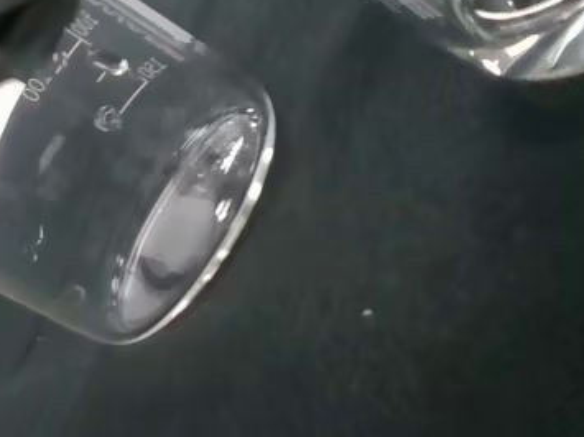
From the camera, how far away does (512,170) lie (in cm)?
12.1

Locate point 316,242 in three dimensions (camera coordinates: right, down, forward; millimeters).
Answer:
(4, 4, 154)

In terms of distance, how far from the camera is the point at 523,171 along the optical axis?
119mm

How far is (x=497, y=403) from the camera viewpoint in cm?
10.2

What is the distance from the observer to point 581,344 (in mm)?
97

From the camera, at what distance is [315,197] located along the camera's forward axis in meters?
0.163

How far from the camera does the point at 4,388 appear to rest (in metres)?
0.263

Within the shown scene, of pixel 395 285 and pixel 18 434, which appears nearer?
pixel 395 285

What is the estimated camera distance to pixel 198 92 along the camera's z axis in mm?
193

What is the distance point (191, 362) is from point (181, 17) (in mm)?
167

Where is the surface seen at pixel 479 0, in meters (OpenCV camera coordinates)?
(0.021, -0.025, 0.117)

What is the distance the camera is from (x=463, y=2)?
0.390ft

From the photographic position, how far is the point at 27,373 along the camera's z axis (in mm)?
250

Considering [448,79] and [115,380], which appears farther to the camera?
[115,380]

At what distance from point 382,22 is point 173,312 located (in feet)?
0.211

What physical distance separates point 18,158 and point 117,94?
0.022 m

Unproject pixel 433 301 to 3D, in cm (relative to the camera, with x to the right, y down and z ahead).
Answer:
(1.7, 1.0, 12.0)

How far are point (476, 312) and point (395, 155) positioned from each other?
40 millimetres

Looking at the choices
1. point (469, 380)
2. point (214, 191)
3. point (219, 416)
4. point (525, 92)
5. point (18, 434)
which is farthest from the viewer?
point (18, 434)

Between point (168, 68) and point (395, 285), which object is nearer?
point (395, 285)

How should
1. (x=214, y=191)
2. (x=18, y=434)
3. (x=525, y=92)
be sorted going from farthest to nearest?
(x=18, y=434) → (x=214, y=191) → (x=525, y=92)

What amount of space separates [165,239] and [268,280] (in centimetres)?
3.4
